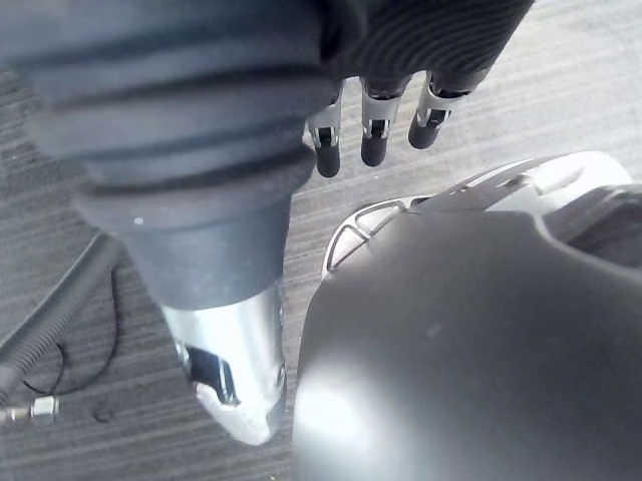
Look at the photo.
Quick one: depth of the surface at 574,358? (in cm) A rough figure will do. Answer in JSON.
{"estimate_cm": 4}
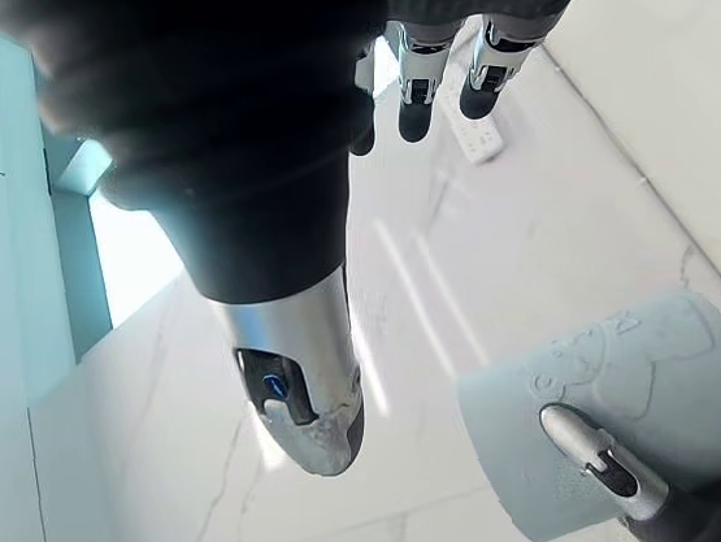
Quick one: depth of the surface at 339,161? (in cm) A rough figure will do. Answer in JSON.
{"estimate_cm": 6}
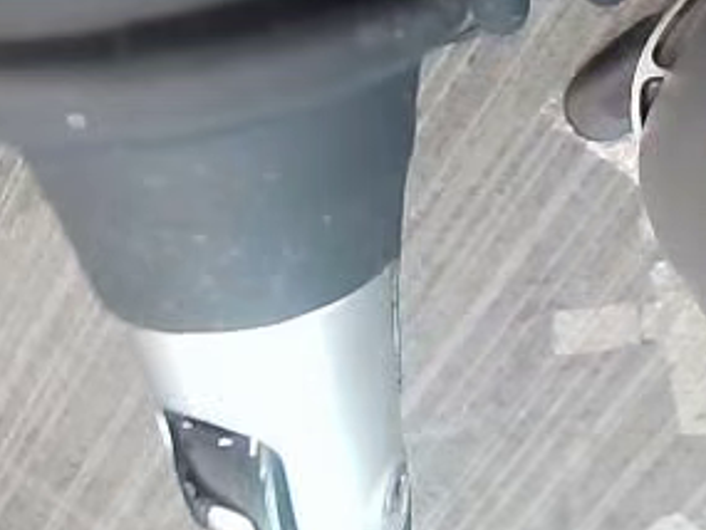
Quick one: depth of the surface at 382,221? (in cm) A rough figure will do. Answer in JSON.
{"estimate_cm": 5}
